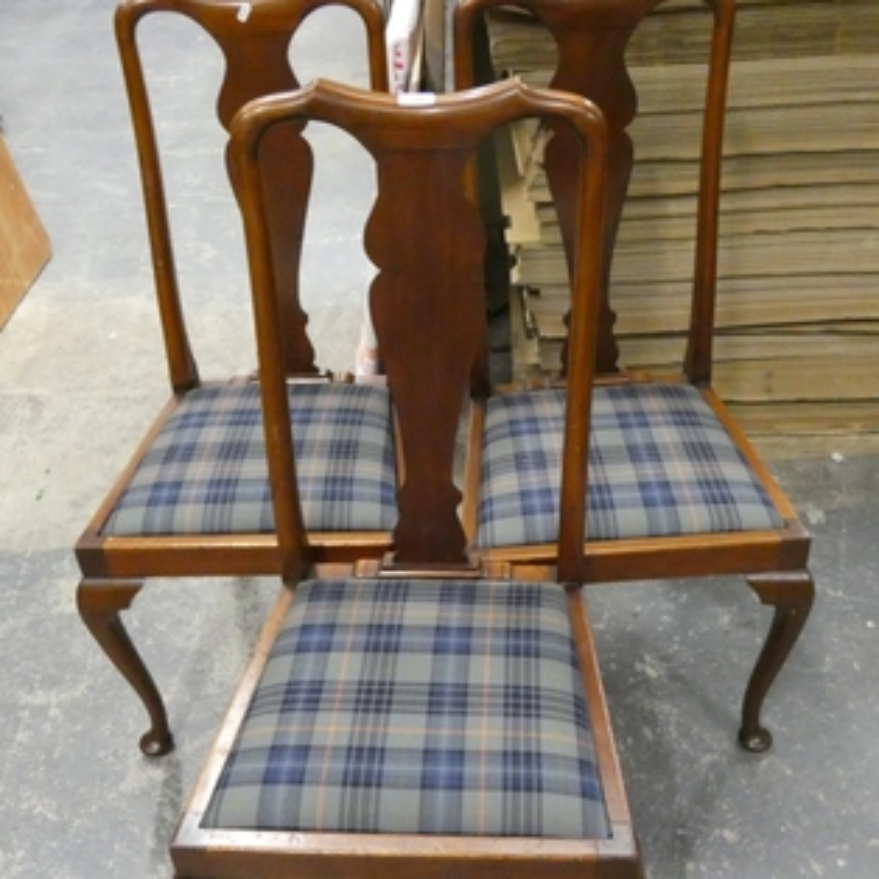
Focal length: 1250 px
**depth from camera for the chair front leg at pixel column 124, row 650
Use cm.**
185 cm.

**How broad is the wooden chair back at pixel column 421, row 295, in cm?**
39 cm.

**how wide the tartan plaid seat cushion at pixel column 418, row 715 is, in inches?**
16 in.

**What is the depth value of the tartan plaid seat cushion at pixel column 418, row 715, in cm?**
145 cm.

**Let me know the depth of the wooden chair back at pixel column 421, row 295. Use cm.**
148 cm.

